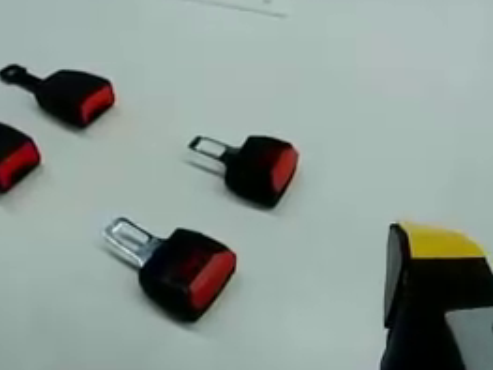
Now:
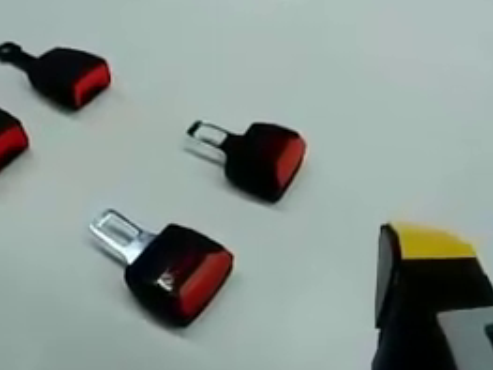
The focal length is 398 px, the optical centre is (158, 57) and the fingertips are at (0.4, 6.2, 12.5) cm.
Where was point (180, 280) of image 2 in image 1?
[189, 279]
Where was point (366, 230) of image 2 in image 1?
[359, 231]
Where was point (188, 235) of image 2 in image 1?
[195, 238]
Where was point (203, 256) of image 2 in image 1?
[209, 256]
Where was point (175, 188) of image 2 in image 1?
[178, 197]
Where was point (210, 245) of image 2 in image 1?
[216, 246]
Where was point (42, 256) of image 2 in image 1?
[58, 262]
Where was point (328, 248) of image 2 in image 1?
[324, 249]
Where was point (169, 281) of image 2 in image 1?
[179, 280]
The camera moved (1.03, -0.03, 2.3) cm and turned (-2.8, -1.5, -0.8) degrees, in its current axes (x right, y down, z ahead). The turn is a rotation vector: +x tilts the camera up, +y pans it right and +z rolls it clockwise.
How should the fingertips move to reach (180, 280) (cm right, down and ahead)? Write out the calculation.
Match in image 1: (189, 279)
Lens distortion: significant, but it mostly cancels in the depth
With the camera's turn undone = (189, 279) rotated by (2.8, 1.5, 0.8) degrees = (196, 255)
Disparity in y = 255 - 280 = -25 px
Pixels from centre = 255 - 57 = 198 px
Depth = (focal length * move down - pixels from centre * move ahead) / disparity = (398 * (-0.03) - 198 * 2.3) / (-25) = (-11.94 - 455.4) / (-25) = -467.34 / (-25) = 18.7 cm
Right of the camera ≈ 1.2 cm
Down from the camera ≈ 11.8 cm
Offset = (right, down, depth) - fingertips = (1.2, 11.8, 18.7) - (0.4, 6.2, 12.5) = (0.8, 5.6, 6.2) cm
Would closing now pinch that exact spot? no
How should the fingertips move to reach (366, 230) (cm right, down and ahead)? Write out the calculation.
Match in image 1: (359, 231)
Lens distortion: too large to triangulate
Estimated depth ≈ 23.2 cm
Right of the camera ≈ 14.5 cm
Down from the camera ≈ 12.1 cm
Offset = (right, down, depth) - fingertips = (14.5, 12.1, 23.2) - (0.4, 6.2, 12.5) = (14.1, 5.9, 10.7) cm
Would closing now pinch that exact spot? no
